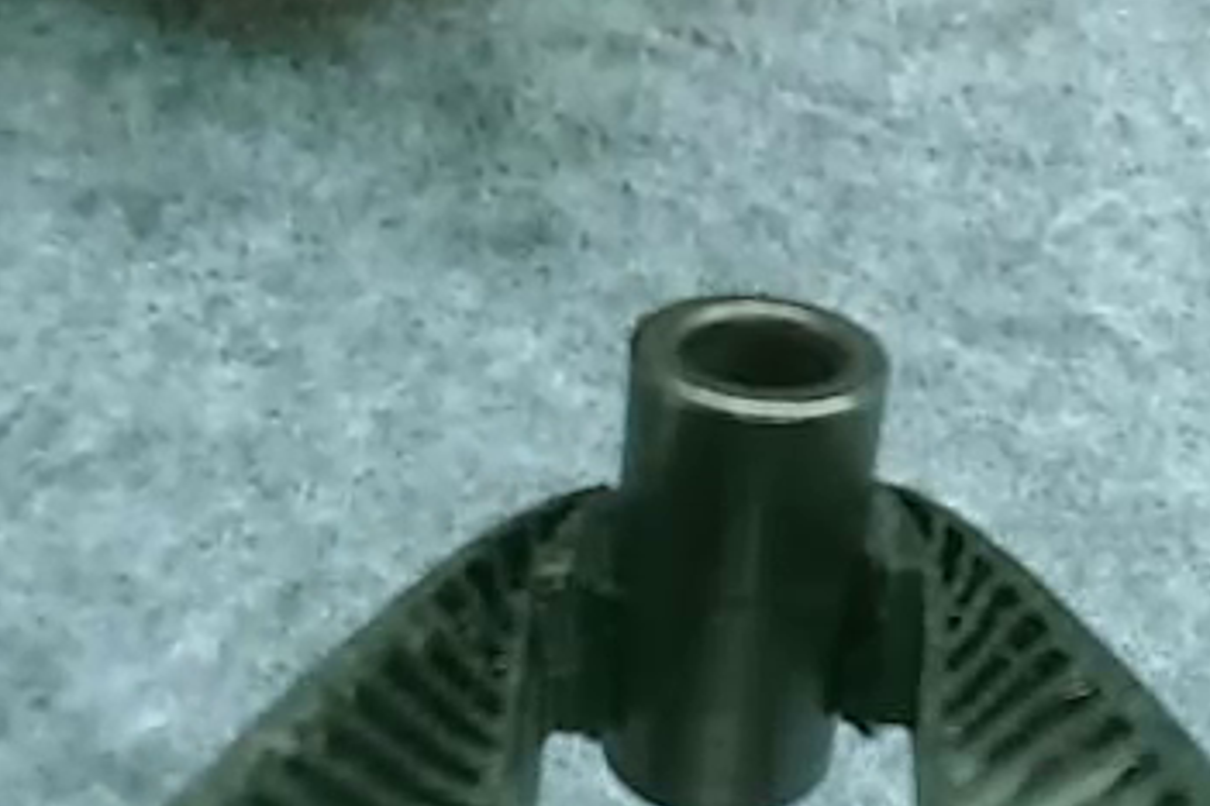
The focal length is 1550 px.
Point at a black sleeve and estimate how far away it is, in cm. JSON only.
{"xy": [746, 563], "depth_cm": 10.8}
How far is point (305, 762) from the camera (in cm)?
9.0
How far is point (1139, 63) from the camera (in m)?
0.188
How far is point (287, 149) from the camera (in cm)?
17.8
